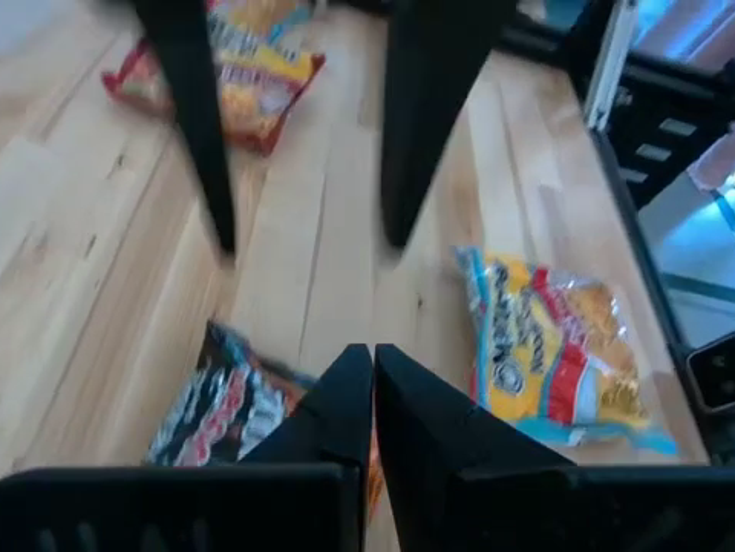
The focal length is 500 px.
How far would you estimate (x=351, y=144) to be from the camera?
426 mm

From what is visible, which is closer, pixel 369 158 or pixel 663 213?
pixel 369 158

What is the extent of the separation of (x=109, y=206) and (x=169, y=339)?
10.9cm

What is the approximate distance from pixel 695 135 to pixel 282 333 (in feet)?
2.181

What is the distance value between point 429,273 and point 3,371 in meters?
0.267

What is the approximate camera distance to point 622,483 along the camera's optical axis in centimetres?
3.6

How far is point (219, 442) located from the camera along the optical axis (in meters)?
0.216

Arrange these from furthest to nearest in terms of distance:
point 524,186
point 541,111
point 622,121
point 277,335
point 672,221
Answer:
point 672,221 > point 622,121 > point 541,111 > point 524,186 > point 277,335

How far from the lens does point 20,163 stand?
1.026 ft

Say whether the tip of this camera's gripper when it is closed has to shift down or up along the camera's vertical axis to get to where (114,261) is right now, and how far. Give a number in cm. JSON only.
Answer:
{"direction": "up", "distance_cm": 2.9}

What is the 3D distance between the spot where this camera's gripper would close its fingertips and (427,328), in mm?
228

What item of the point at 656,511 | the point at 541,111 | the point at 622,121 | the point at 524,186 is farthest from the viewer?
the point at 622,121

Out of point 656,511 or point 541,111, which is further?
point 541,111

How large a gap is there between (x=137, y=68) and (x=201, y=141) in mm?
313

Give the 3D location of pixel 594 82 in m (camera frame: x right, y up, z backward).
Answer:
(0.257, 0.220, -0.586)

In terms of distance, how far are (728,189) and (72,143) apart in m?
2.987

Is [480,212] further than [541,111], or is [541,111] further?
[541,111]

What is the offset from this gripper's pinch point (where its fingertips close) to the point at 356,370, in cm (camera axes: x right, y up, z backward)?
(-0.3, 0.3, 2.0)

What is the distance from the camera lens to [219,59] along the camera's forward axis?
1.236ft

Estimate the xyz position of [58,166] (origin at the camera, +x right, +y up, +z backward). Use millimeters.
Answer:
(-211, 75, -321)

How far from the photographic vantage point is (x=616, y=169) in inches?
20.89

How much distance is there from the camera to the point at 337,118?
0.443 m

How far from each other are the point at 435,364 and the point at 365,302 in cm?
6.0

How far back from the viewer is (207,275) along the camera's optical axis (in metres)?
0.306

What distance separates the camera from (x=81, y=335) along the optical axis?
259 mm

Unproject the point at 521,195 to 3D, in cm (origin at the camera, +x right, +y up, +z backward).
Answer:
(13.5, 7.1, -45.4)

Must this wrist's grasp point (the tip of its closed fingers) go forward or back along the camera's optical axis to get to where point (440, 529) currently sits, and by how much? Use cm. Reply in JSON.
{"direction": "back", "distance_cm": 4.5}
